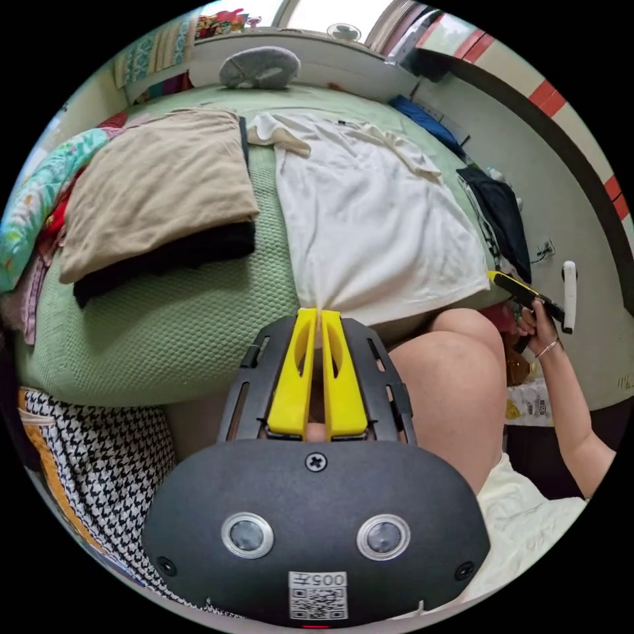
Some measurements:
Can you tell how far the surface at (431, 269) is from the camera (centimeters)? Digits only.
33.7
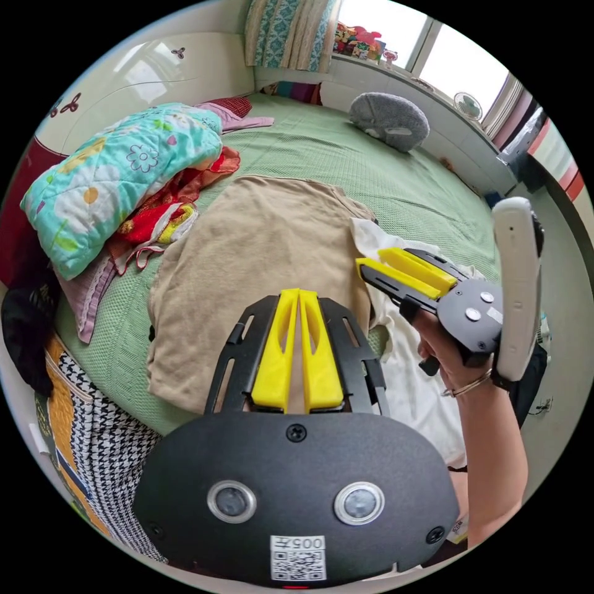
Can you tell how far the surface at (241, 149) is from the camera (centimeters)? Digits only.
48.4
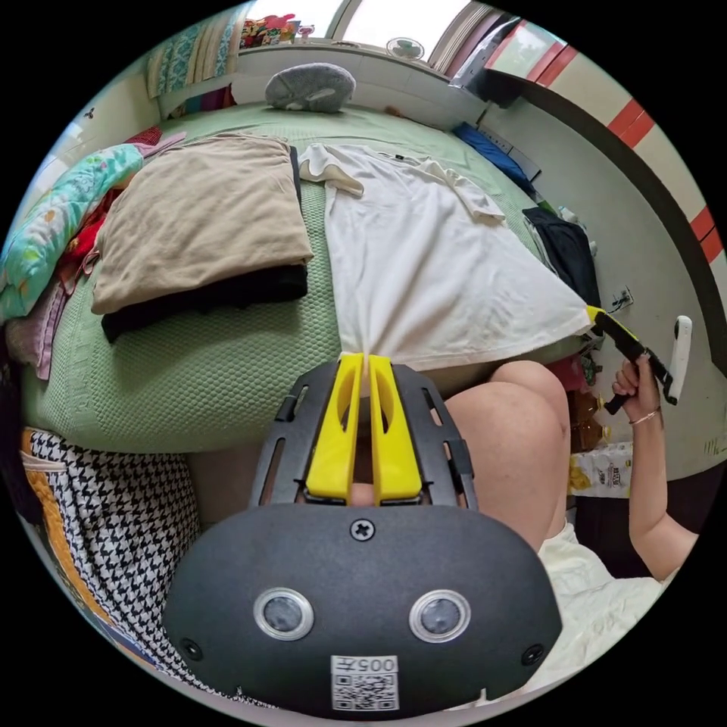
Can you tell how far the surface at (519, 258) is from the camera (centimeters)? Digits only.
45.7
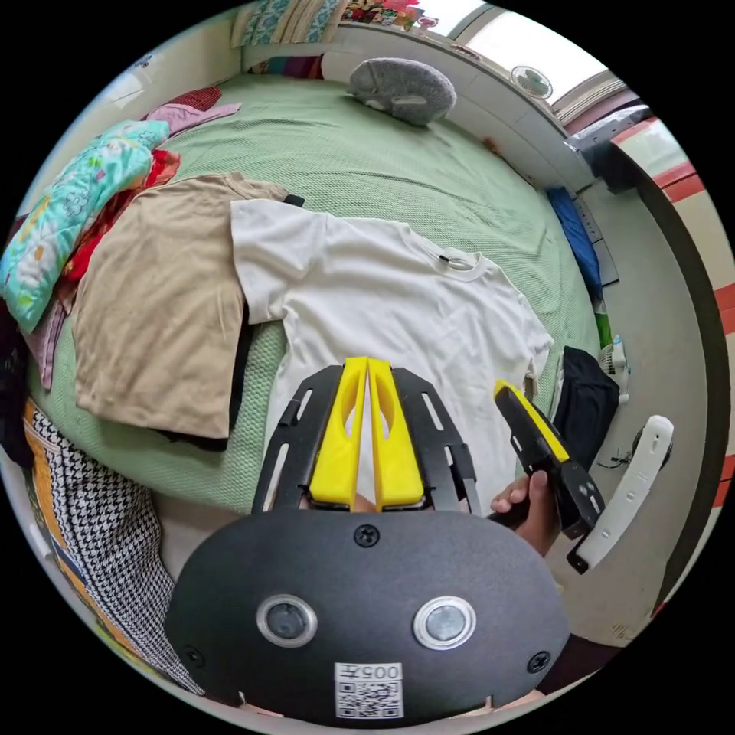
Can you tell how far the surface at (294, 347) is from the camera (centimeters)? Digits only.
33.2
